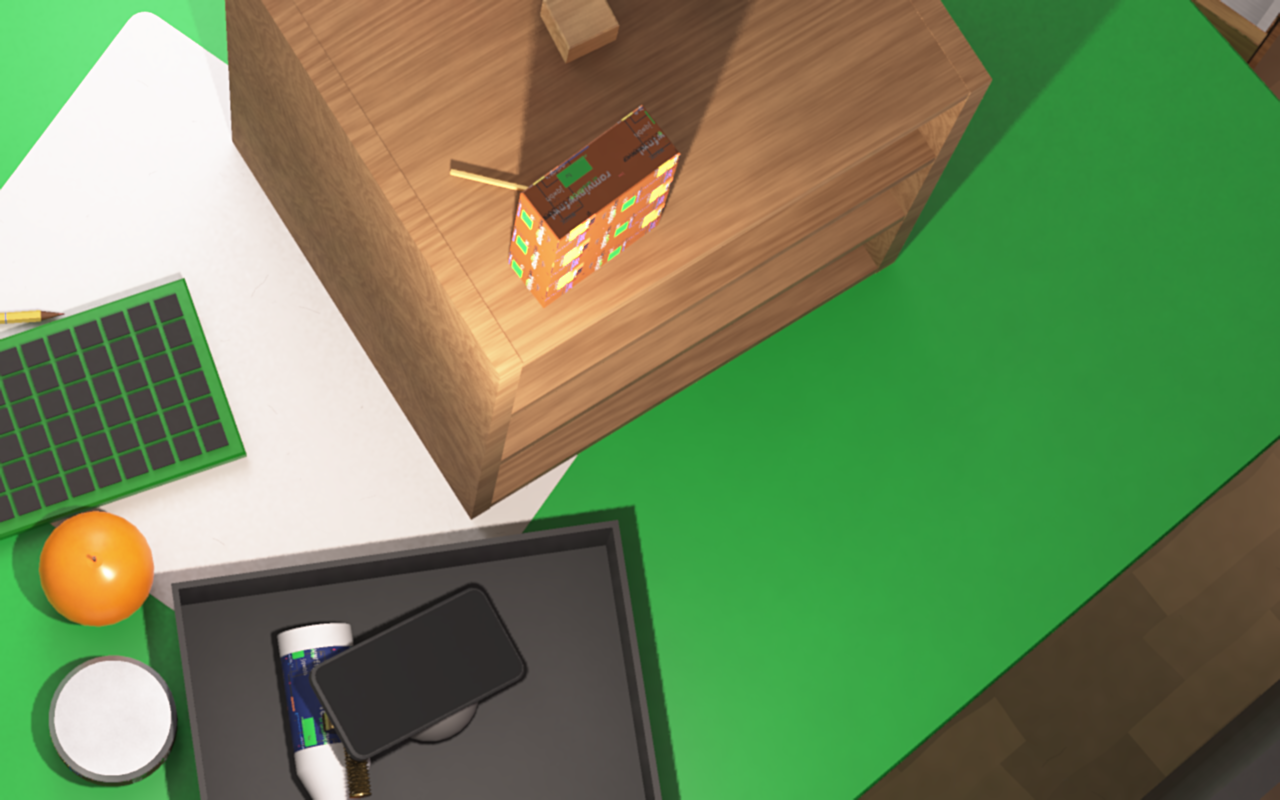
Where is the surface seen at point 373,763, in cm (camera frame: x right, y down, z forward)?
(-17.9, 24.5, 328.0)

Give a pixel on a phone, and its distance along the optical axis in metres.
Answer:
[416, 674], 3.212 metres

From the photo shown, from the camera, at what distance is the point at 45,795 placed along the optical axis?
326.4cm

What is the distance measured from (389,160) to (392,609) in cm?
51.9

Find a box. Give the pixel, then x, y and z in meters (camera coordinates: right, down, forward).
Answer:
[592,206], at (-0.026, -0.107, 2.694)

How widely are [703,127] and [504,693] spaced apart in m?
0.561

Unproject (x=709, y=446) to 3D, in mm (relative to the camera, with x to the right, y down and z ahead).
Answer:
(48, 32, 3343)

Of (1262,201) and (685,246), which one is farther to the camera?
(1262,201)

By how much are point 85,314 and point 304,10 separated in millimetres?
500

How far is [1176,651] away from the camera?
430.0 cm

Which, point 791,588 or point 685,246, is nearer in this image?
point 685,246

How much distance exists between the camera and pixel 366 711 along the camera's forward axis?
3188mm

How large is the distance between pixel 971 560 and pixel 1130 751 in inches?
38.65

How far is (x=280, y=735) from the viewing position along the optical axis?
3280 mm

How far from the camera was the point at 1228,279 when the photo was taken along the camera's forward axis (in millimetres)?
3392

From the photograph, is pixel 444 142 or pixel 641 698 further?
pixel 641 698

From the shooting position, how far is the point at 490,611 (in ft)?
10.664

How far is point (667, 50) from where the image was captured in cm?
289.3

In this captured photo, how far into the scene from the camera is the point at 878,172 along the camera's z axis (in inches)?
120.05
